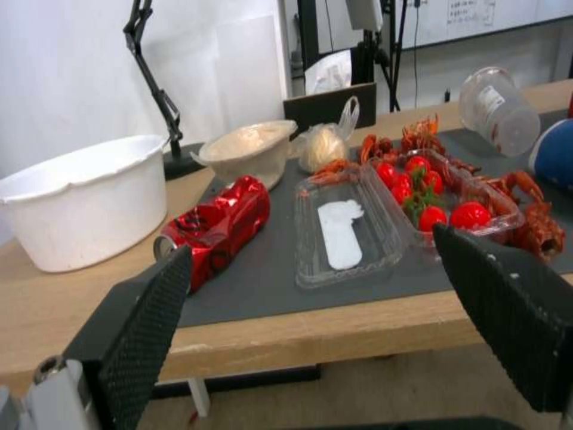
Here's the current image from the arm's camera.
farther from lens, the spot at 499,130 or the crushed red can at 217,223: The spot at 499,130.
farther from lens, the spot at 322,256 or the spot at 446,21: The spot at 446,21.
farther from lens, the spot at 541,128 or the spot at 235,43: The spot at 235,43.
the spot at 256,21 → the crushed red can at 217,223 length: 54.1 centimetres.
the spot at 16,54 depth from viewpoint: 78.1 centimetres.
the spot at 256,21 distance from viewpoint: 72.0 centimetres.
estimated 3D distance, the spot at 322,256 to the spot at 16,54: 97.6 centimetres.
